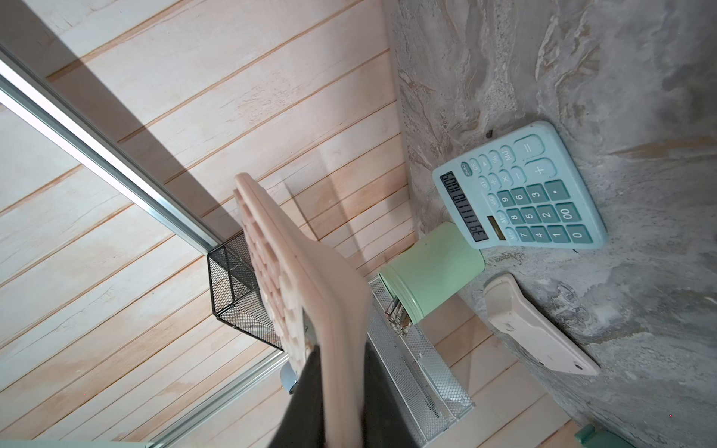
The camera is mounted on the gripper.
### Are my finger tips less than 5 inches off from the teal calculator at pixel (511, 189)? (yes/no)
No.

